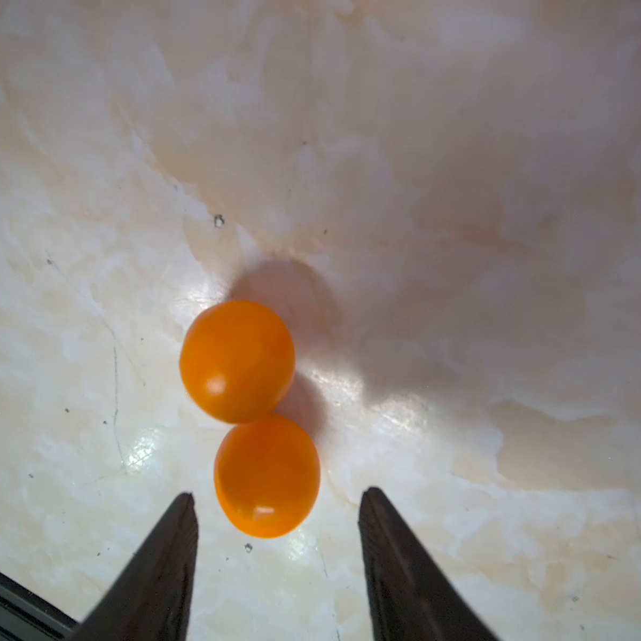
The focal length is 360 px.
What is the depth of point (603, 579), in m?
0.116
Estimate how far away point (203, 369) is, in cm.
9.2
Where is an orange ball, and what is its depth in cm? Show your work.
Position in the image: (265, 463)
Edges: (218, 496), (318, 458)
Size in pixels = √((318 - 218)² + (496 - 458)²) = 107 px
True size ≈ 3.2 cm
Depth = focal length × true size / size in pixels = 360 × 3.2 / 107 = 10.8 cm
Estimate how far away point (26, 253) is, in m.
0.128
